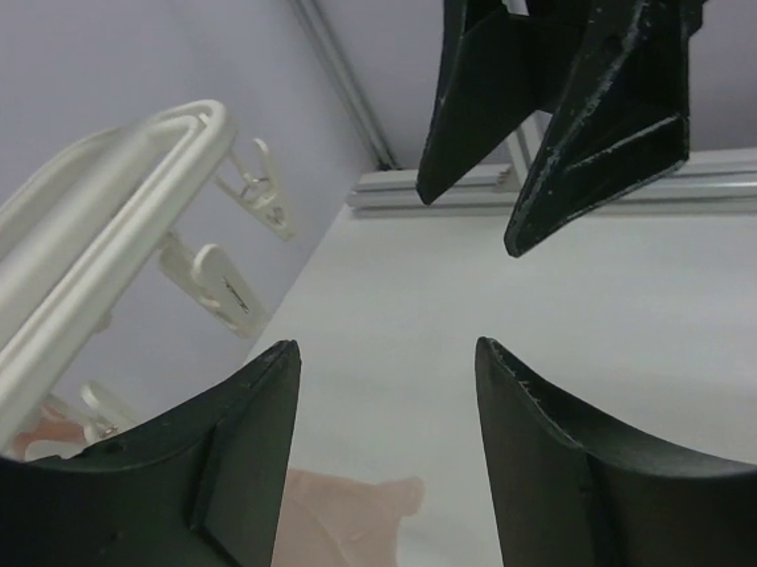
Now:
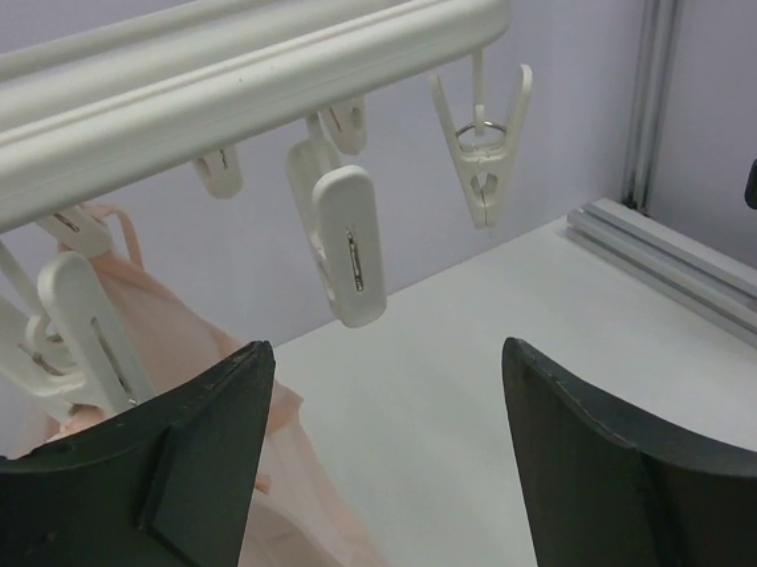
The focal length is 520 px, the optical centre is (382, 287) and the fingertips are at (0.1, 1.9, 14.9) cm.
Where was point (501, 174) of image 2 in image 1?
[281, 204]
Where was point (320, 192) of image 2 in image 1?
[198, 269]
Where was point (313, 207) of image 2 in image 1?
[196, 281]
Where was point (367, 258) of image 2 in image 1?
[242, 291]
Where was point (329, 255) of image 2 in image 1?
[221, 302]
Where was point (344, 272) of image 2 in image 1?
[234, 307]
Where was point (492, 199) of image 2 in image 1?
[285, 220]
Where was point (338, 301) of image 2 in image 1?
[240, 328]
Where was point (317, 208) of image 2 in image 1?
[201, 280]
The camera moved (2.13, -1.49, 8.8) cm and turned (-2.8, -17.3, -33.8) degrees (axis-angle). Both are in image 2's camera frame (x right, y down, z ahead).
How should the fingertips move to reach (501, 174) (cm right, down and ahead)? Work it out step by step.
In image 1: (281, 204)
Lens distortion: small
With the camera's turn undone = (281, 204) rotated by (2.8, 17.3, 33.8) degrees = (502, 182)
Disparity in y = 182 − 174 = 8 px, too small to triangulate
Depth ≈ 17.7 cm
Right of the camera = (x − centre x) × depth / focal length = (501 − 382) × 17.7 / 520 = 4.1 cm
Down from the camera = (y − centre y) × depth / focal length = (174 − 287) × 17.7 / 520 = -3.8 cm
Offset = (right, down, depth) − fingertips = (4.1, -3.8, 17.7) − (0.1, 1.9, 14.9) = (4.0, -5.7, 2.8) cm
Would the fingertips close on that exact spot? no
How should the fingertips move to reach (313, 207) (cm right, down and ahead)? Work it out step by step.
In image 1: (196, 281)
Lens distortion: small
With the camera's turn undone = (196, 281) rotated by (2.8, 17.3, 33.8) degrees = (391, 204)
Disparity in x = 391 − 313 = 78 px
Pixels from centre = 391 − 382 = 9 px
Depth = (focal length × move right − pixels from centre × move ahead) / disparity = (520 × 2.13 − 9 × 8.8) / 78 = (1107.6 − 79.2) / 78 = 1028.4 / 78 = 13.2 cm
Right of the camera = (x − centre x) × depth / focal length = (313 − 382) × 13.2 / 520 = -1.8 cm
Down from the camera = (y − centre y) × depth / focal length = (207 − 287) × 13.2 / 520 = -2.0 cm
Offset = (right, down, depth) − fingertips = (-1.8, -2.0, 13.2) − (0.1, 1.9, 14.9) = (-1.9, -3.9, -1.7) cm
Would the fingertips close on that exact spot? no
